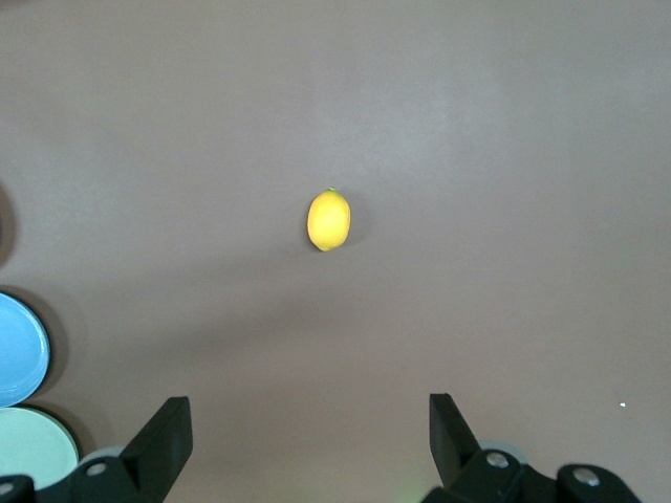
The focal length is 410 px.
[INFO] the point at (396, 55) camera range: 59.0 cm
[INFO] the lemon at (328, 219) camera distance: 56.7 cm
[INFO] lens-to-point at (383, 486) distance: 69.9 cm
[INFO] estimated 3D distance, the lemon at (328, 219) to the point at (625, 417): 60.5 cm
